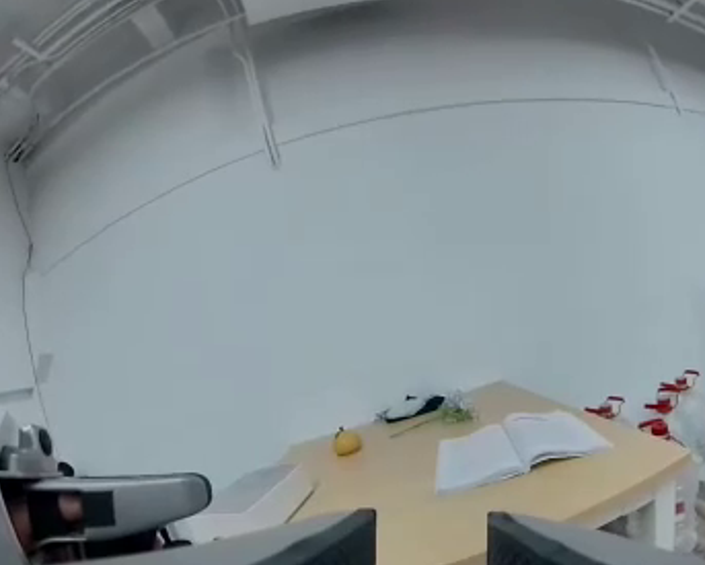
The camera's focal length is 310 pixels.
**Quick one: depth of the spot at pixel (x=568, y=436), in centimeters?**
47

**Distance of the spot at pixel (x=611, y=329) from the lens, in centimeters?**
119

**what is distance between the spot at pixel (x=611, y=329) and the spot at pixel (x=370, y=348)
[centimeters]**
120

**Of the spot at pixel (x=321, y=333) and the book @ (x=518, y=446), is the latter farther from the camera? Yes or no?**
No

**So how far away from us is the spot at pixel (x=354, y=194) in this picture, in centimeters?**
147

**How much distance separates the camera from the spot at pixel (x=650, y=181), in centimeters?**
132

